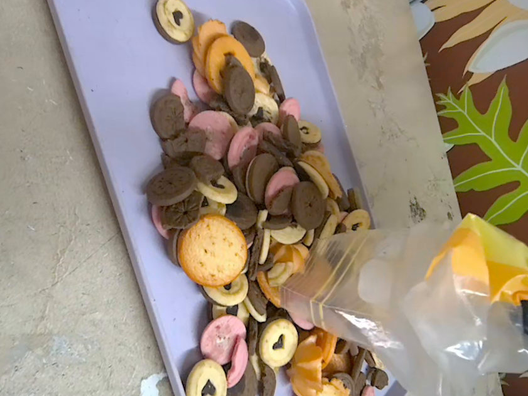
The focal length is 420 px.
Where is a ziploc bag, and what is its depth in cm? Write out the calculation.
Pixel: (420, 294)
Endpoints: (388, 367), (481, 219)
Span in pixels = √((481 − 388)² + (367 − 219)²) = 175 px
True span ≈ 8.8 cm
Depth = focal length × true span / span in pixels = 420 × 8.8 / 175 = 21.1 cm
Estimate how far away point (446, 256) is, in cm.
21.0
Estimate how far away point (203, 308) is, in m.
0.27
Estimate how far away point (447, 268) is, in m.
0.21
